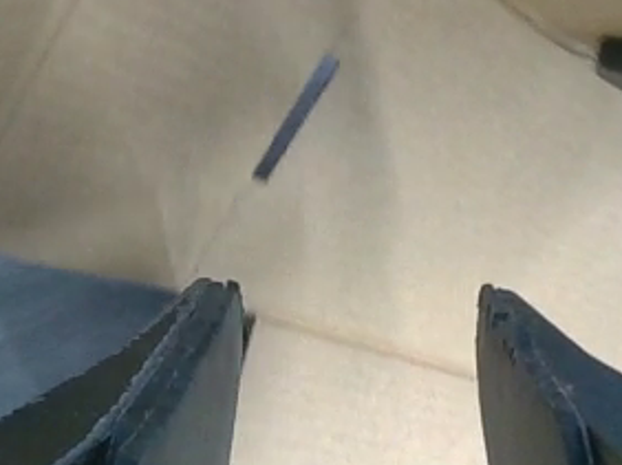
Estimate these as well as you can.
Can you tell how far point (162, 195) is from the camera (centimeters)? A rough figure will do.
=> 18 cm.
How far is point (51, 157) from where the picture was taken (centimeters)? A rough figure will do.
=> Estimated at 17 cm.
Judge whether point (473, 203) lies more than 60 cm away from the camera. Reply YES or NO.
=> NO
How distant is point (245, 463) from point (162, 195) (centimeters)? A rough figure will do.
=> They're about 7 cm apart.
how far is point (378, 109) from point (51, 157) in real life
[centimeters] A rough figure will do.
=> I'd say 8 cm.
